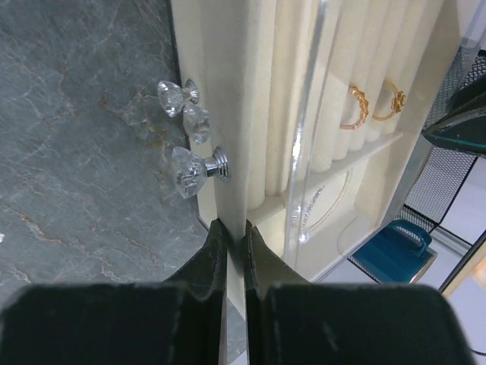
Question: Is the blue mug at (x=397, y=255) beyond where the jaws end up after a 6.7 cm advance along their pointing direction? Reply YES or NO.
Answer: YES

Question: What's the approach-axis offset to the small crystal knob at (x=169, y=89) from the fingertips? Tell me briefly.
Answer: The small crystal knob at (x=169, y=89): 6.2 cm.

Question: How far must I translate sideways so my jaws align with the small crystal knob at (x=169, y=89)? Tell me briefly.
Answer: Approximately 3.7 cm left.

Question: Sideways move to line up with the blue mug at (x=397, y=255), please. Tell me briefly.
Answer: Close to 21.5 cm right.

